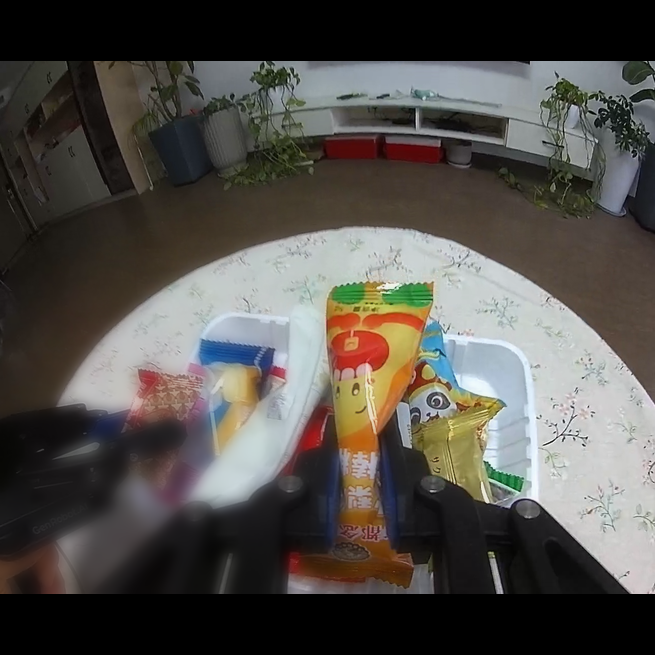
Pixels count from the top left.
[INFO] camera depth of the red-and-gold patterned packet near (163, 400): 17.0 centimeters
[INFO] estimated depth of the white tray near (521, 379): 19.2 centimeters
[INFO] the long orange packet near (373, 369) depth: 10.2 centimeters
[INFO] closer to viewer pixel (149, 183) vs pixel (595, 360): pixel (595, 360)
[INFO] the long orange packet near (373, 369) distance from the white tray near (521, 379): 15.5 centimeters
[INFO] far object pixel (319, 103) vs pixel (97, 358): pixel (319, 103)
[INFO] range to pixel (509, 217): 117.5 centimeters
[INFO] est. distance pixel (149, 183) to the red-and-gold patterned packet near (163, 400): 292.3 centimeters
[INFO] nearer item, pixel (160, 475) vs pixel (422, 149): pixel (160, 475)
